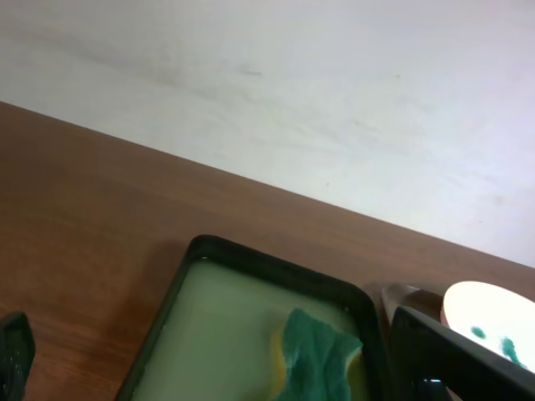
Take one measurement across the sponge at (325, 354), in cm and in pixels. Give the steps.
Real size ~ 7.4 cm
Endpoints: (273, 354), (359, 354)
Size in pixels = 359 - 273 = 86 px
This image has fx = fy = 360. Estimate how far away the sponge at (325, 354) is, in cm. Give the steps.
Distance from the camera = focal length * real size / size in pixels = 360 * 7.4 / 86 = 31.0 cm
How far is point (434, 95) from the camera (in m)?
0.54
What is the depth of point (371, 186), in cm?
61.9
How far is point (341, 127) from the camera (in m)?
0.58
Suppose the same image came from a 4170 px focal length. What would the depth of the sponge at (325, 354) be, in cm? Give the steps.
Distance from the camera = focal length * real size / size in pixels = 4170 * 7.4 / 86 = 358.8 cm
